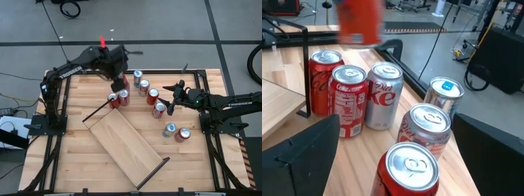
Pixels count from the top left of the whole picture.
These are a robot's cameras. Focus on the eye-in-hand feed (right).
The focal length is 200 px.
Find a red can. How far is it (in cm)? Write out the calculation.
Pixel: (411, 166)
Opposite edges: (377, 169), (438, 169)
Size in the image = 438 − 377 = 61 px
Physical size ≈ 6.2 cm
Distance from the camera = focal length × physical size ÷ size in the image = 200 × 6.2 ÷ 61 = 20.3 cm
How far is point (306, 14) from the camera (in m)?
3.343
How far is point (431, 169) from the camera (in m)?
0.200
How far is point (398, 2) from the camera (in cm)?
455.1
